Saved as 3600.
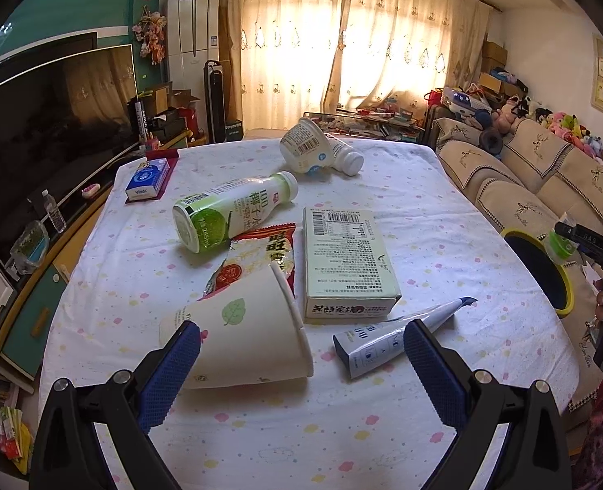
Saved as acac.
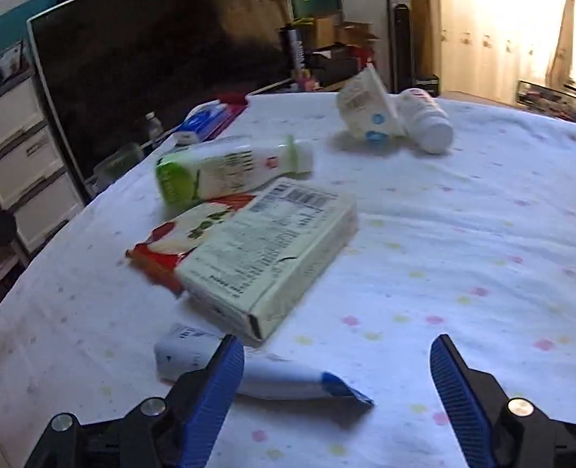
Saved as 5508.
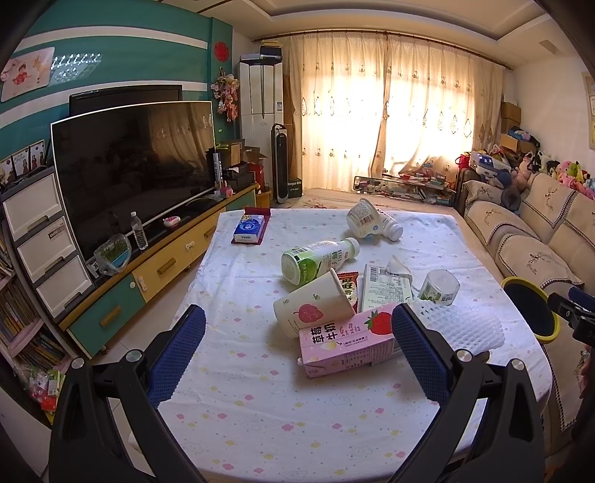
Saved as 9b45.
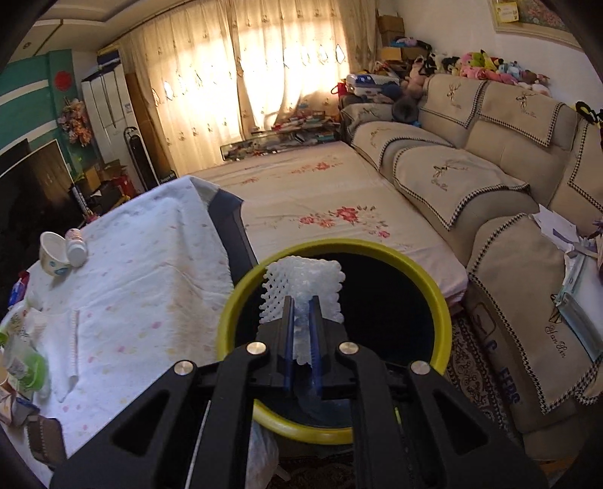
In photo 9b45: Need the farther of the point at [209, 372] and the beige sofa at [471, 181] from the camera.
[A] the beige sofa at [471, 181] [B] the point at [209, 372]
A
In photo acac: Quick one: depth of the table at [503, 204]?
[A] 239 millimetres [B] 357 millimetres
A
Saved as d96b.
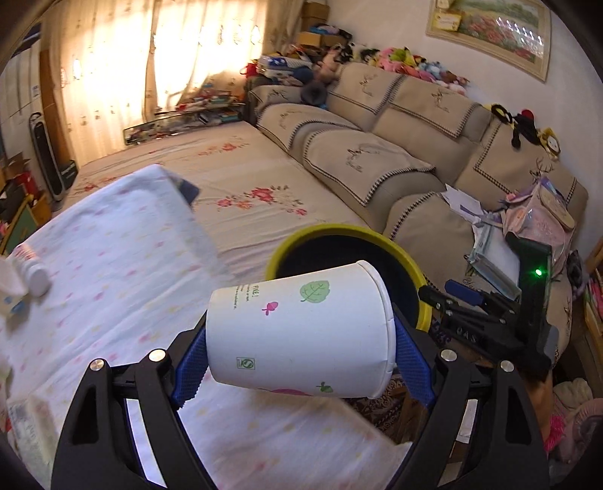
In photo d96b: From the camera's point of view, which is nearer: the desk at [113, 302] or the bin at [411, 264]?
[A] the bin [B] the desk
B
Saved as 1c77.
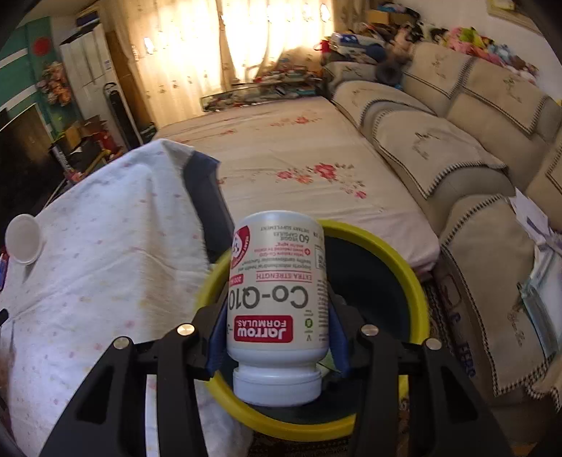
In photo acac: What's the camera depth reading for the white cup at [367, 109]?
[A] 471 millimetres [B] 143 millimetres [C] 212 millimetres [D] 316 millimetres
D
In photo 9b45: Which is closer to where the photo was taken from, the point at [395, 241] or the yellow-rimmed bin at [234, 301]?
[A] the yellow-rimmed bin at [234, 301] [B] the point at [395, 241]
A
